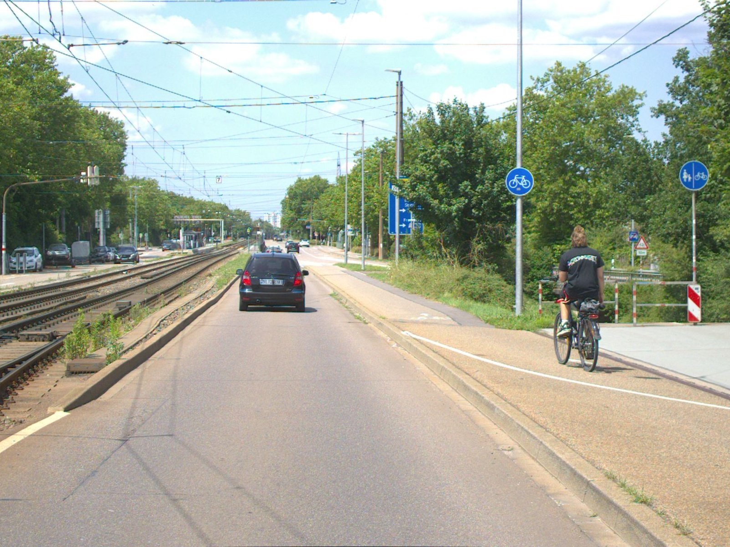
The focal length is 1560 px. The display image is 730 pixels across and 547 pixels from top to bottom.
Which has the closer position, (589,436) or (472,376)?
(589,436)

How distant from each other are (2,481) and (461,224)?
41030 millimetres

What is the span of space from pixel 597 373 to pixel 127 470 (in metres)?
9.80

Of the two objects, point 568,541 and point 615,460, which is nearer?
point 568,541

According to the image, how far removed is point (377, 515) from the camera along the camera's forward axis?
9.00m

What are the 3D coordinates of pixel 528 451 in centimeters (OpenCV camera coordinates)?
(125, 136, 1199)

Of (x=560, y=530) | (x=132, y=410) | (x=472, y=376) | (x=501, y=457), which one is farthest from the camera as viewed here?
(x=472, y=376)

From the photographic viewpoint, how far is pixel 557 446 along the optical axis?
1138 centimetres

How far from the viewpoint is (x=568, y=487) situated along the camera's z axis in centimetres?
1023

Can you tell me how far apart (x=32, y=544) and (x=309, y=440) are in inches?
191

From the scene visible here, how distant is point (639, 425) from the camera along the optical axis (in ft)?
42.7

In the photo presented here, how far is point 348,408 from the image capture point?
607 inches

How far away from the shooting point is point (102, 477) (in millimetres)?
10346

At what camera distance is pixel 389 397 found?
16673 millimetres

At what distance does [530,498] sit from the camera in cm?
971

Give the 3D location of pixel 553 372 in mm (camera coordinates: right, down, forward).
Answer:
(2266, 1182, 18865)

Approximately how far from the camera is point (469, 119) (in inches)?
1990

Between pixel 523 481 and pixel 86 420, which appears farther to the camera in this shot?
pixel 86 420

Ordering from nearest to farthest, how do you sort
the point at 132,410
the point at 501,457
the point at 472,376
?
1. the point at 501,457
2. the point at 132,410
3. the point at 472,376

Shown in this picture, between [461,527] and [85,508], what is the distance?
2200mm

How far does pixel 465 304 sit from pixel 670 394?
2296 cm

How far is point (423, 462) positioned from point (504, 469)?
24.0 inches

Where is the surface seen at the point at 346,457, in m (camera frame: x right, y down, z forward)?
(-0.14, 1.34, 11.49)
